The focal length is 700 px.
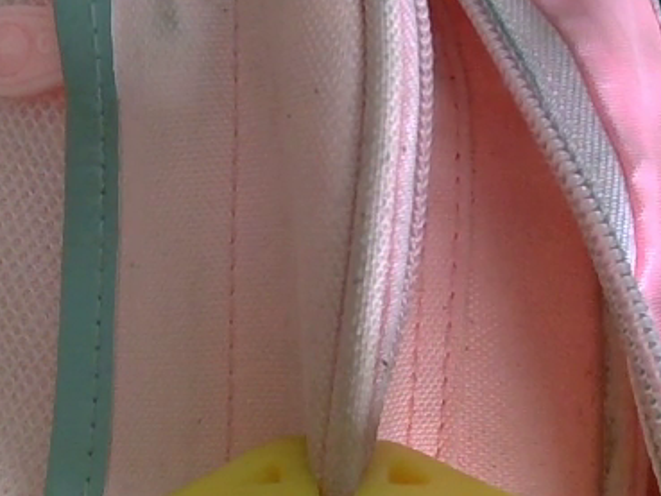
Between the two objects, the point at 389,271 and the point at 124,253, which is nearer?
the point at 389,271

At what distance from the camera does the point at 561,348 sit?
101 millimetres

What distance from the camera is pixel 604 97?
8.7 cm

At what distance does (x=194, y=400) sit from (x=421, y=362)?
0.034 metres

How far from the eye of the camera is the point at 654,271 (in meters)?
0.084

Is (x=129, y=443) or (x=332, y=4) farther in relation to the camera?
(x=129, y=443)

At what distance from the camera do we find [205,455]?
0.103 meters

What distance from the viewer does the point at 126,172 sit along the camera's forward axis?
4.08 inches

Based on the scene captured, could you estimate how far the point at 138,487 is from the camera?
0.106 meters

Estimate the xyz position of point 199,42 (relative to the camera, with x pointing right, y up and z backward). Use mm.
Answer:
(-19, 30, -99)

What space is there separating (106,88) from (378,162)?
0.048 meters

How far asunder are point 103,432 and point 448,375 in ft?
0.172

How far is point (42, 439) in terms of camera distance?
106 millimetres

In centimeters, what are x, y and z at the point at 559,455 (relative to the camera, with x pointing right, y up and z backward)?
(3.3, -3.0, -10.3)

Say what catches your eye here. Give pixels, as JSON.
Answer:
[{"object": "zipper teeth", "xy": [588, 217]}]

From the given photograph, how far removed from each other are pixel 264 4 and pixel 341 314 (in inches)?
1.72

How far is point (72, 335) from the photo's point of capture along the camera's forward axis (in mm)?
105
